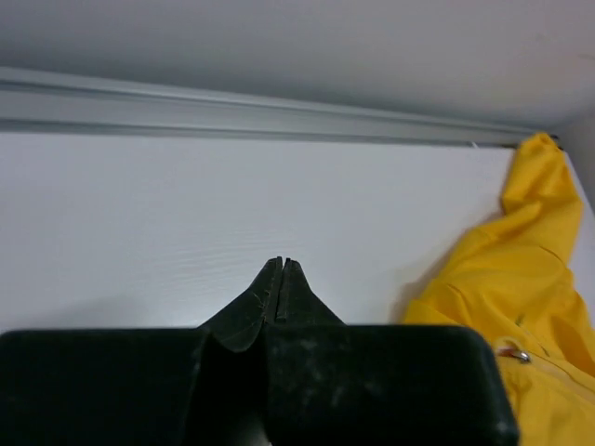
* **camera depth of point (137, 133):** 256 mm
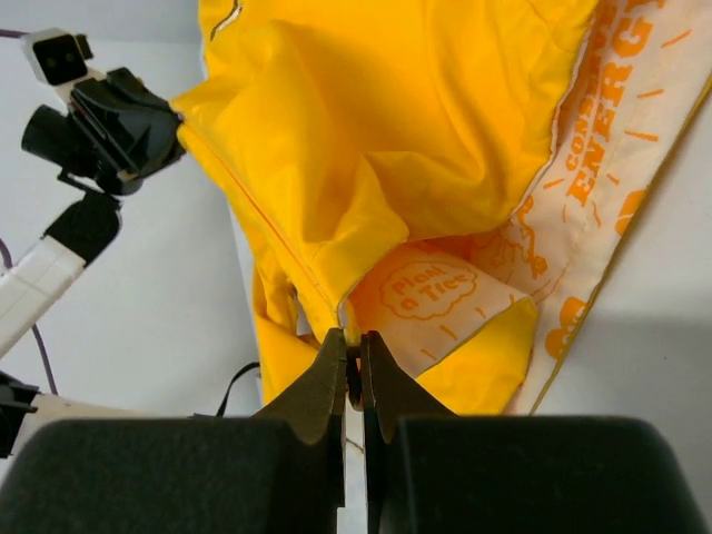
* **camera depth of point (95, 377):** 875 mm
